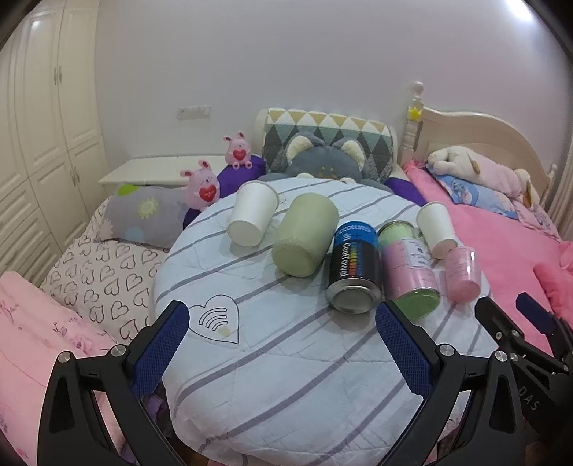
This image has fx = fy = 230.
Distance of the point at 120,137 from the lens?
Options: 80.5 cm | 127.8 cm | 50.7 cm | 31.9 cm
127.8 cm
Estimate depth: the white paper cup at pixel 252,213.
Options: 59.7 cm | 30.9 cm
30.9 cm
how far away is the round table at pixel 286,363 from the camera in this shot
Options: 135.4 cm | 70.9 cm | 37.1 cm | 19.4 cm
19.4 cm
Seen from the camera, which is farther off, the cat cushion at pixel 324,157 or the pale green cup at pixel 305,234?
Options: the pale green cup | the cat cushion
the cat cushion
Depth comparison between the heart-print bed at pixel 103,278 and the pink plastic cup at pixel 461,274: which is farther?
Options: the heart-print bed | the pink plastic cup
the heart-print bed
